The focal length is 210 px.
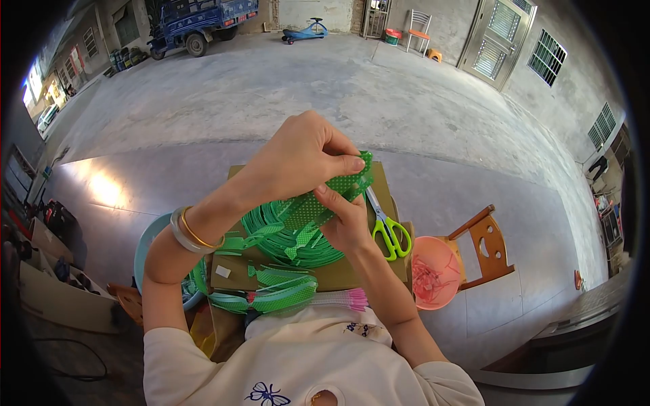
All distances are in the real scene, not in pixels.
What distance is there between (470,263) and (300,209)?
4.014 feet

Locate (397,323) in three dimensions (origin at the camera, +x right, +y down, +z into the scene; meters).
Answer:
(0.133, 0.203, 0.294)

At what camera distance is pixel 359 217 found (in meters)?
0.21

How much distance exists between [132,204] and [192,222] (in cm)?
149.9

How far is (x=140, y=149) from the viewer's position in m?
1.34

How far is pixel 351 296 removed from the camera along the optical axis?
394mm

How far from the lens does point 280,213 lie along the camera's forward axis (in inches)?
9.24

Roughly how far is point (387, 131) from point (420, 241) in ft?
3.37

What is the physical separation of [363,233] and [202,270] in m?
0.42

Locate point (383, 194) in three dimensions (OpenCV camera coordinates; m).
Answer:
(0.168, -0.024, 0.530)

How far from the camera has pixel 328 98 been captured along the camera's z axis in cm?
162.6

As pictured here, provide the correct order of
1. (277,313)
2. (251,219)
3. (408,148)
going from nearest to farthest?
(277,313) < (251,219) < (408,148)

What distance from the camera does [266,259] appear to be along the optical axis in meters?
0.43

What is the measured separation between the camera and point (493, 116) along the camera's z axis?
1.81 meters

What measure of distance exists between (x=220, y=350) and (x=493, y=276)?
0.79m

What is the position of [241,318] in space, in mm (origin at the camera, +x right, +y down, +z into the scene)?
(-186, 271, 414)

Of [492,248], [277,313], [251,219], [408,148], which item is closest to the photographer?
[277,313]

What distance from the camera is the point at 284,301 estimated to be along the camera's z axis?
1.172ft

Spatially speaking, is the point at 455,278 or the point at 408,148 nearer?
the point at 455,278

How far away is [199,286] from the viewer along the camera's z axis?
407mm

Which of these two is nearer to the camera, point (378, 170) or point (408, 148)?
point (378, 170)

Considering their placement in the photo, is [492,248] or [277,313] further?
[492,248]

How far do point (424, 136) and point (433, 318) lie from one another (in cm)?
132.4
